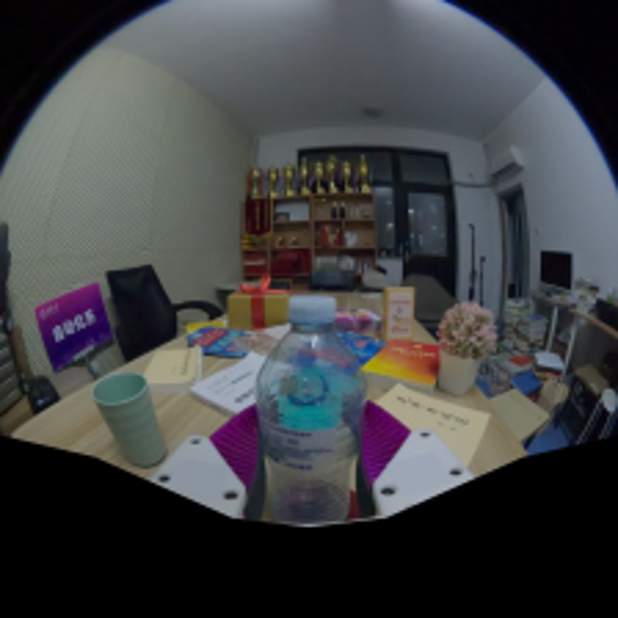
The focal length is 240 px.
pixel (343, 169) range from camera:
9.6ft
depth reading for the pale green ceramic mug:
0.6ft
